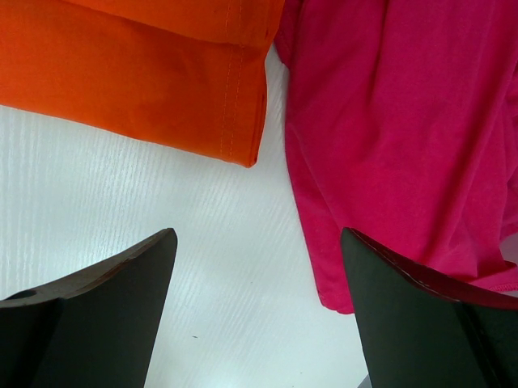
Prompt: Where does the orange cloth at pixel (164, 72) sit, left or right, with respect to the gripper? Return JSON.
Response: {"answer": "left"}

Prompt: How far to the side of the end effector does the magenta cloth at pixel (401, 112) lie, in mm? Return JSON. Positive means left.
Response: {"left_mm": -94}

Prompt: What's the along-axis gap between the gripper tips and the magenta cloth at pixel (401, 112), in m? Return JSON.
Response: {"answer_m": 0.092}

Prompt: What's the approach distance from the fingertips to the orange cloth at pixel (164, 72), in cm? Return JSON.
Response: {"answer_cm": 8.3}

